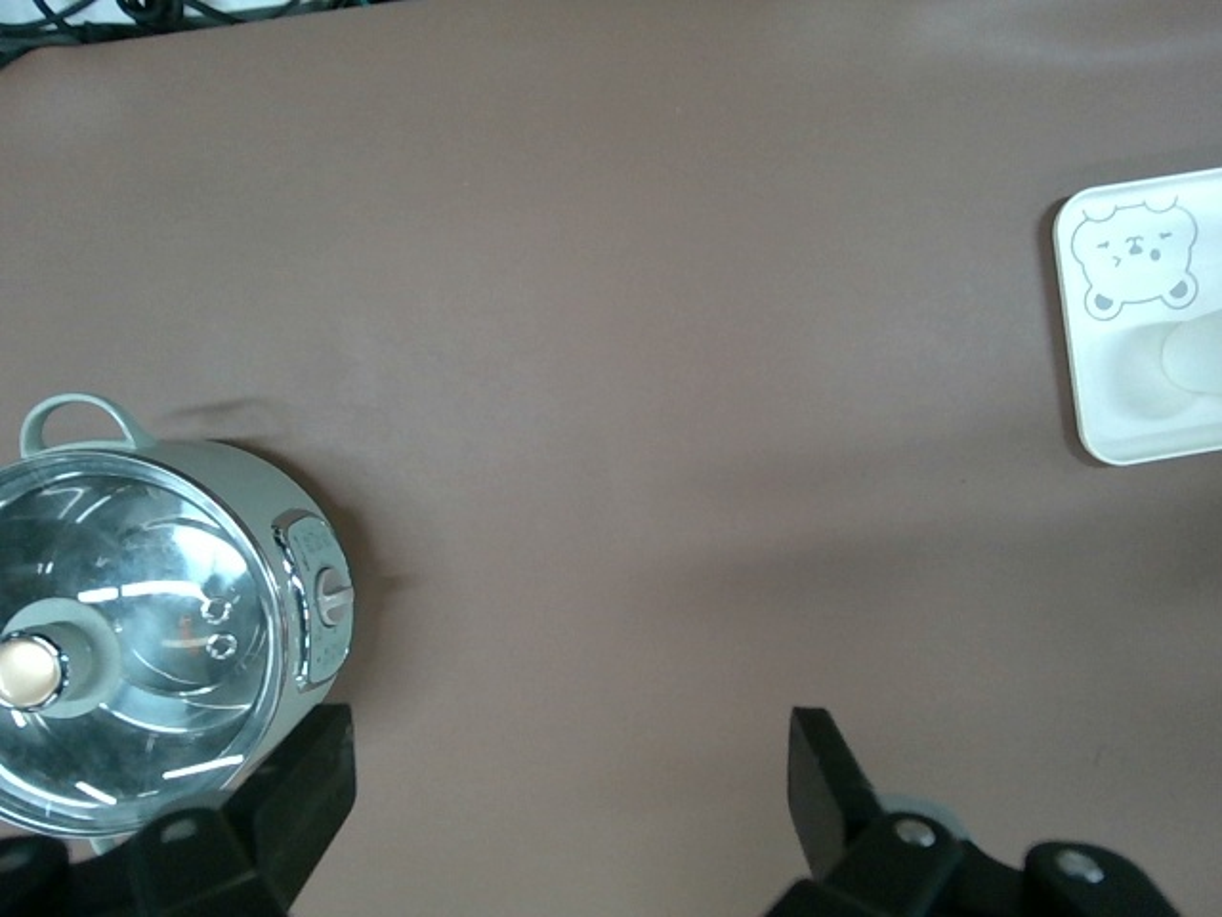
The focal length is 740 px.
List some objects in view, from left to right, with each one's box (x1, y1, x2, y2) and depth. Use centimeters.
electric cooking pot: [0, 394, 353, 839], 52.5 cm
white plastic tray: [1054, 170, 1222, 464], 59.0 cm

